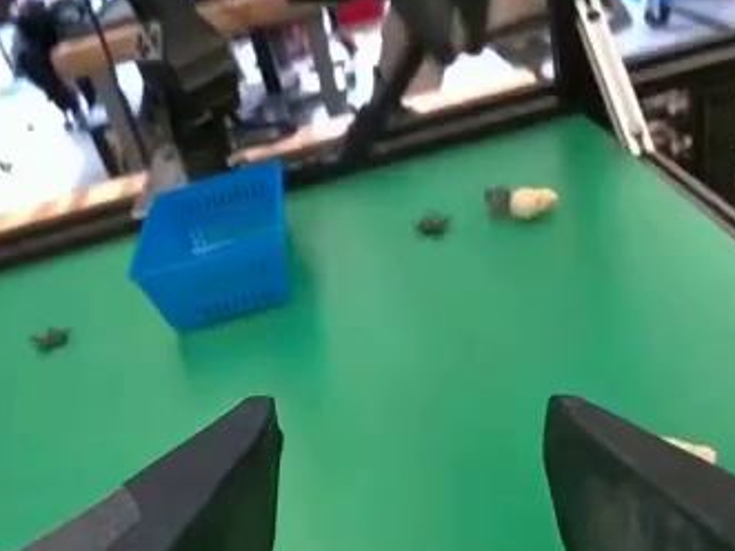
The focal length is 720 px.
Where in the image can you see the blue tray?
(216, 249)

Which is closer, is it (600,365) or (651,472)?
(651,472)

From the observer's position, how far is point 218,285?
505 mm

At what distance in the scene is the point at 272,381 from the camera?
1.501 ft

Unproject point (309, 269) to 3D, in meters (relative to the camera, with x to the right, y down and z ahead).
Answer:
(-0.047, -0.004, 0.573)

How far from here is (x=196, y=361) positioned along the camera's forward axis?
1.634 feet

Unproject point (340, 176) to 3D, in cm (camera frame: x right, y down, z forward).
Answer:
(-2.7, -9.6, 71.0)

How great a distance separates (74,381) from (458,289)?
0.28 metres

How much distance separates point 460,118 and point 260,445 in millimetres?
661

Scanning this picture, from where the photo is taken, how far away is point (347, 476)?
371mm

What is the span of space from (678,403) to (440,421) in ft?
0.40

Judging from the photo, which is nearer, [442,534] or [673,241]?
[442,534]

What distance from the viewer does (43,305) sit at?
63.3 cm

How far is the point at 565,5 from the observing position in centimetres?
64.2

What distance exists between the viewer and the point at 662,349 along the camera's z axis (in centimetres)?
39.8

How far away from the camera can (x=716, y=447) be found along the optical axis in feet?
1.09

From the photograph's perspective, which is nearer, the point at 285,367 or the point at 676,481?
the point at 676,481

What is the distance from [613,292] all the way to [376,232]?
8.42 inches
